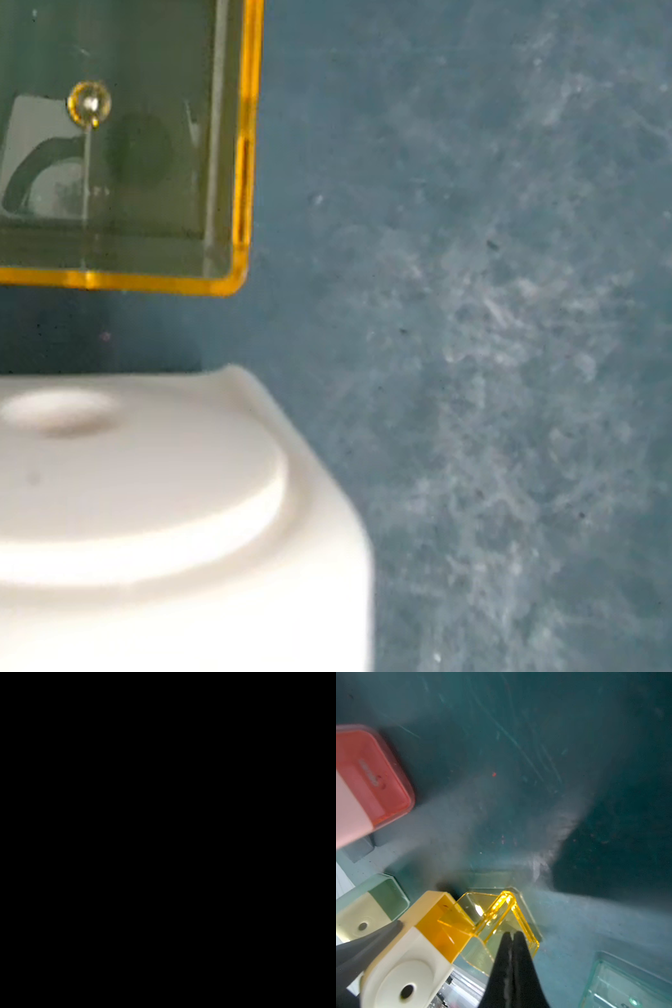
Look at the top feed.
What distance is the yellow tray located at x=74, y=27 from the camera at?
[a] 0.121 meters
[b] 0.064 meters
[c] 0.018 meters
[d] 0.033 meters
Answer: a
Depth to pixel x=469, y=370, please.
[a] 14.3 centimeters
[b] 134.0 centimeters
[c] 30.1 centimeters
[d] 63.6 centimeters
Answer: a
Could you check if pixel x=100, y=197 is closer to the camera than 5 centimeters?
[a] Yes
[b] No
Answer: b
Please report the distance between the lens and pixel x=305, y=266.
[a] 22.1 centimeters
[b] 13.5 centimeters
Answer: b
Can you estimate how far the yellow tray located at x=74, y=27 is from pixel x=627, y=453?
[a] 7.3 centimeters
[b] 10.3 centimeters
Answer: b
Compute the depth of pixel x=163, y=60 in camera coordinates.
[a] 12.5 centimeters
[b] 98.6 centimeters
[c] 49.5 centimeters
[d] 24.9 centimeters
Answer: a
